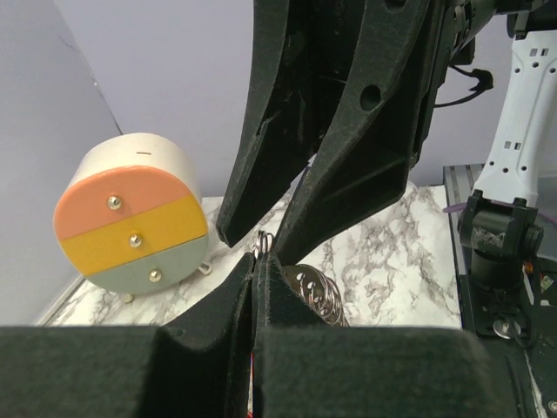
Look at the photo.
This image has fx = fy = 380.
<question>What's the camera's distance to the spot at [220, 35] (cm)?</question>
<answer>Somewhere near 73.5 centimetres.</answer>
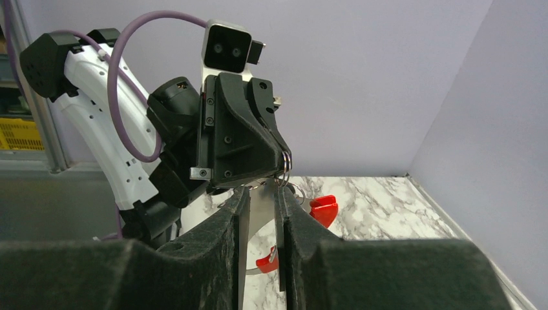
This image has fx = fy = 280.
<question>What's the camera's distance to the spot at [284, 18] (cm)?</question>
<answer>Somewhere near 62.1 centimetres.</answer>
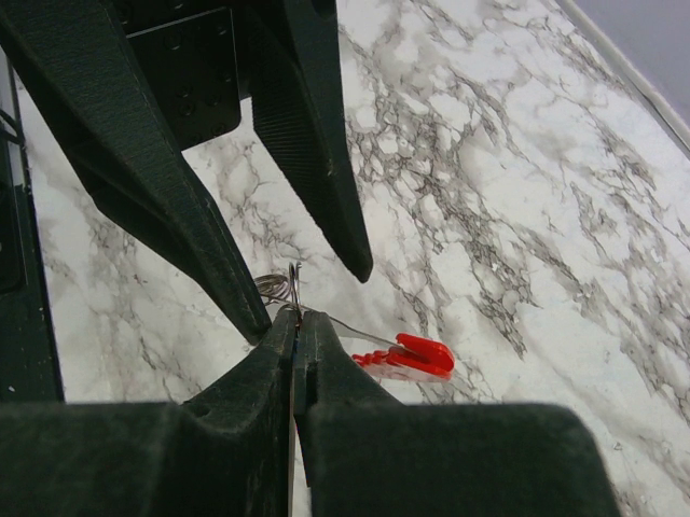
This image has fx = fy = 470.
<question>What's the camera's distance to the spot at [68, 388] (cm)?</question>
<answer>Somewhere near 36.2 centimetres.</answer>
